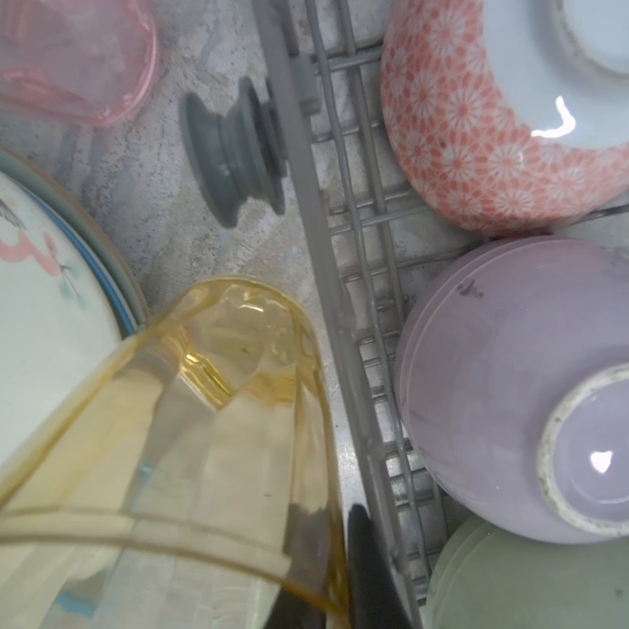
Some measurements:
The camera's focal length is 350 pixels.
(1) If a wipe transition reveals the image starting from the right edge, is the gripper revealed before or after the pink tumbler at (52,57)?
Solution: before
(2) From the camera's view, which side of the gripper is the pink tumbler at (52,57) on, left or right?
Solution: left
